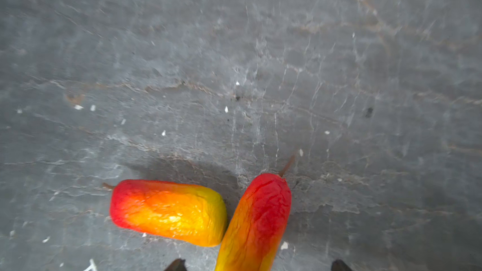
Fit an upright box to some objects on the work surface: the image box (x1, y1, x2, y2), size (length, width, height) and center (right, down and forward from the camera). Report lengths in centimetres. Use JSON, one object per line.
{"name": "red yellow toy mango", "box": [110, 180, 227, 247], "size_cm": [7.6, 3.4, 3.1], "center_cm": [-4.6, 4.9, 13.8]}

